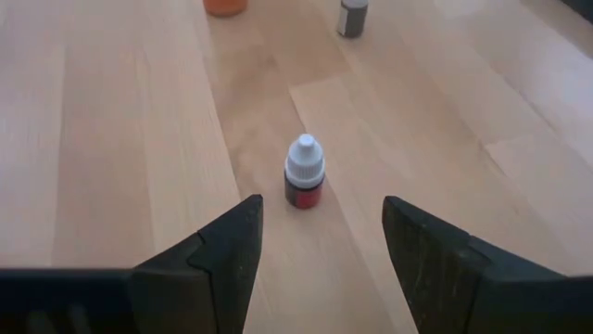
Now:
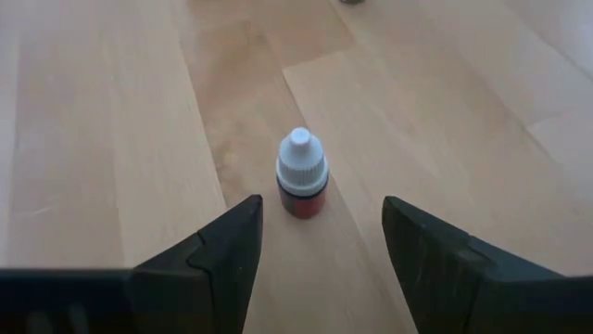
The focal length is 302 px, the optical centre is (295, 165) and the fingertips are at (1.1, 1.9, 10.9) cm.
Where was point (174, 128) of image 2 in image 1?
[197, 132]
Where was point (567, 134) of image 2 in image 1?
[516, 154]
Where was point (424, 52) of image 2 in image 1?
[406, 81]
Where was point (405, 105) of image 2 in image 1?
[388, 122]
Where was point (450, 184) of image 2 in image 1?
[421, 186]
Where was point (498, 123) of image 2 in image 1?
[462, 142]
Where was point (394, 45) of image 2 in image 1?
[382, 74]
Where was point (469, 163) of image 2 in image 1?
[436, 171]
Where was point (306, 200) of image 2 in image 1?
[307, 192]
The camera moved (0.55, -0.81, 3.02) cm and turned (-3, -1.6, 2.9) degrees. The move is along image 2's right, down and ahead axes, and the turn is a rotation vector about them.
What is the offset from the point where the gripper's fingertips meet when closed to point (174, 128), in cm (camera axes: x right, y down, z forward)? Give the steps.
Match in image 1: (197, 132)
Lens distortion: small
Without the rotation = (197, 132) rotated by (3, 1.6, -2.9) degrees = (204, 121)
Disparity in x = 204 - 174 = 30 px
Pixels from centre = 204 - 295 = -91 px
Depth = (focal length × move right - pixels from centre × move ahead) / disparity = (302 × 0.55 - (-91) × 3.02) / 30 = (166.1 - (-274.82)) / 30 = 440.92 / 30 = 14.7 cm
Right of the camera = (x - centre x) × depth / focal length = (174 - 295) × 14.7 / 302 = -5.9 cm
Down from the camera = (y - centre y) × depth / focal length = (128 - 165) × 14.7 / 302 = -1.8 cm
Offset = (right, down, depth) - fingertips = (-5.9, -1.8, 14.7) - (1.1, 1.9, 10.9) = (-7.0, -3.7, 3.8) cm
Between the fingers? no
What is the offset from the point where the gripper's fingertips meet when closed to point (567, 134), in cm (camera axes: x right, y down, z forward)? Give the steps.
Match in image 1: (516, 154)
Lens distortion: small
Without the rotation = (516, 154) rotated by (3, 1.6, -2.9) degrees = (529, 126)
Disparity in x = 529 - 567 = -38 px
Pixels from centre = 529 - 295 = 234 px
Depth = (focal length × move right - pixels from centre × move ahead) / disparity = (302 × 0.55 - 234 × 3.02) / (-38) = (166.1 - 706.68) / (-38) = -540.58 / (-38) = 14.2 cm
Right of the camera ≈ 13.0 cm
Down from the camera ≈ -1.4 cm
Offset = (right, down, depth) - fingertips = (13.0, -1.4, 14.2) - (1.1, 1.9, 10.9) = (11.9, -3.3, 3.3) cm
Between the fingers? no
